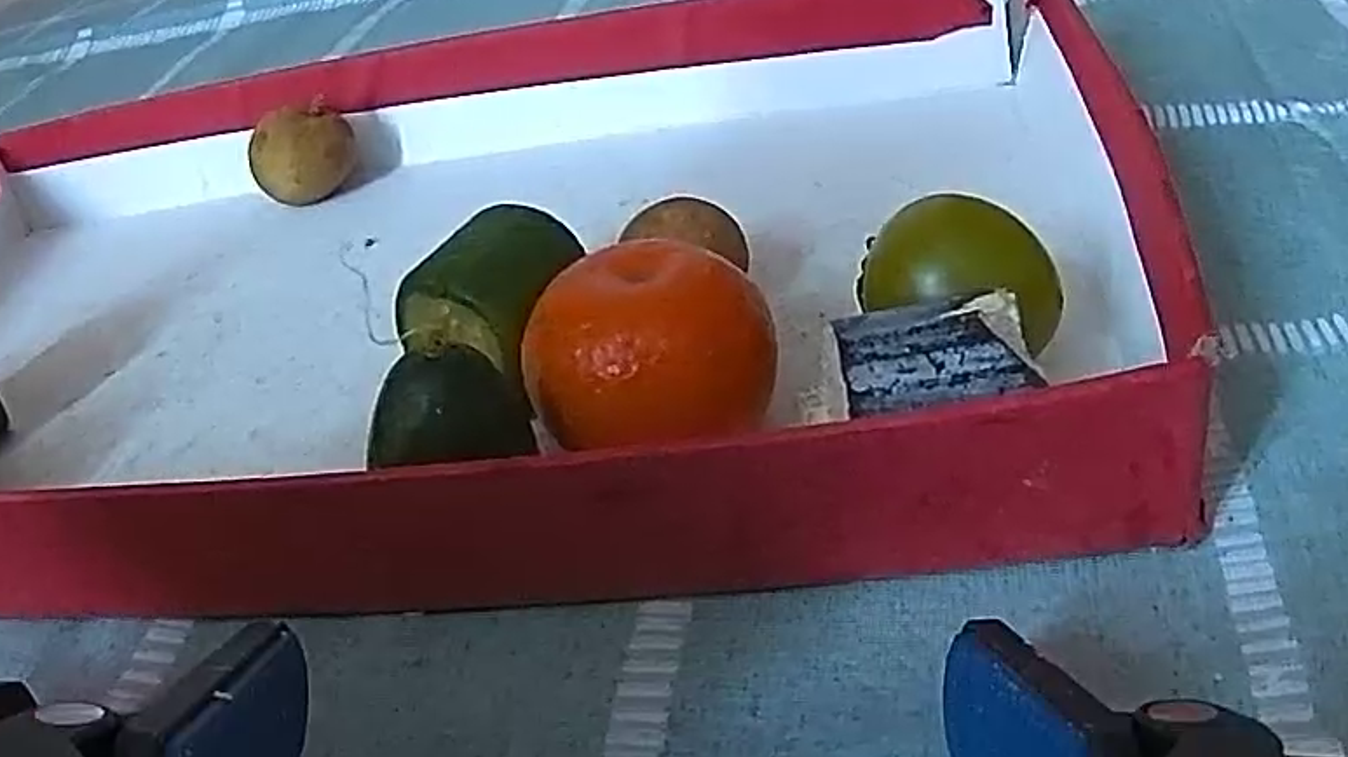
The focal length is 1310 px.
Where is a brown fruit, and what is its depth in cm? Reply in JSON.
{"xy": [306, 149], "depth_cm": 34.1}
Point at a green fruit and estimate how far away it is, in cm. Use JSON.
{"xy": [954, 245], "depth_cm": 21.6}
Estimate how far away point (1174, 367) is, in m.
0.17
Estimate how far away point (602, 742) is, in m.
0.18
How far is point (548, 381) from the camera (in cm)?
21.8
